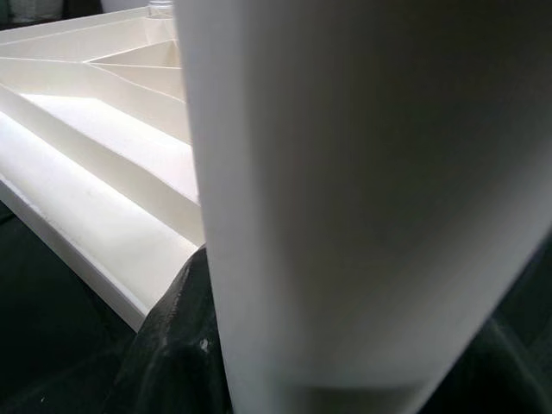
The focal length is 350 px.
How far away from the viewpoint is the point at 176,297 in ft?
0.206

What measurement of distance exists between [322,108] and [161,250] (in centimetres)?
12.2

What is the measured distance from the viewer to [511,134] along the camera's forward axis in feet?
0.153

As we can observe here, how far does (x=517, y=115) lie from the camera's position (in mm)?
45

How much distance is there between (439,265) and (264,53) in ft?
0.137

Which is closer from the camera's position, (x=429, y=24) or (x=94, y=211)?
(x=429, y=24)

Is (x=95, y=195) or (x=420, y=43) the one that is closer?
(x=420, y=43)

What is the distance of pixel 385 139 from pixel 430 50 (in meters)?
0.012

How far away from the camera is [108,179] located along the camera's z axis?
0.187 m

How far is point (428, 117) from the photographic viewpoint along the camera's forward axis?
44mm

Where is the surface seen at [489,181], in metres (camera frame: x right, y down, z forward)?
(0.031, -0.003, 0.050)

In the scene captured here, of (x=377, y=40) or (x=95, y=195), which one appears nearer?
(x=377, y=40)

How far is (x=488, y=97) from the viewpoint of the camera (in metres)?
0.044

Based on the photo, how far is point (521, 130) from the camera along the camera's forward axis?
4.6cm

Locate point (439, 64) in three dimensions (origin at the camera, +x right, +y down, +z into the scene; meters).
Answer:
(0.020, -0.017, 0.042)

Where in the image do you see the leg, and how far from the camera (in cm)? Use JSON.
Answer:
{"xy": [346, 198], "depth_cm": 5.0}

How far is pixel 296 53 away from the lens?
0.145ft
